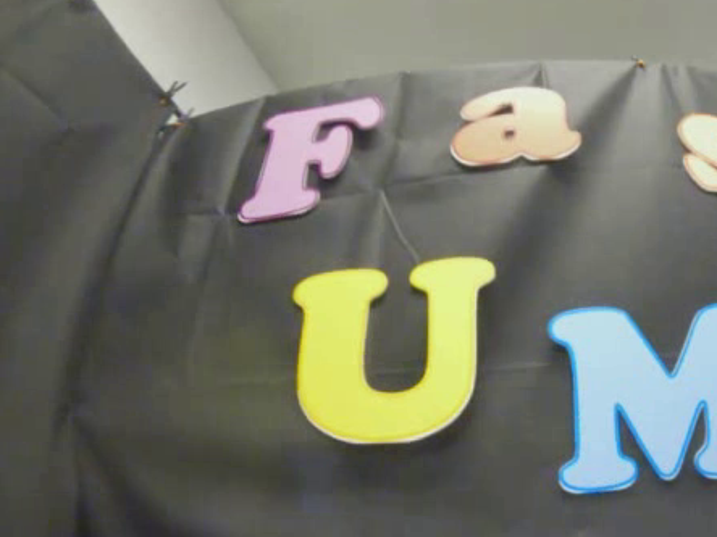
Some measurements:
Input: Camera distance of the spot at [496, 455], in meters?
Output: 0.686 m.
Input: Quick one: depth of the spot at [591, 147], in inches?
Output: 36.4 in.
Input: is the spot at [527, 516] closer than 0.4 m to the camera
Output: No.
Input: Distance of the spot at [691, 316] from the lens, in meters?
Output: 0.686 m.
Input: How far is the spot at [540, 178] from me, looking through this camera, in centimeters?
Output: 91.4 cm.
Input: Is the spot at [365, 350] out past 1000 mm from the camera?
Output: No.
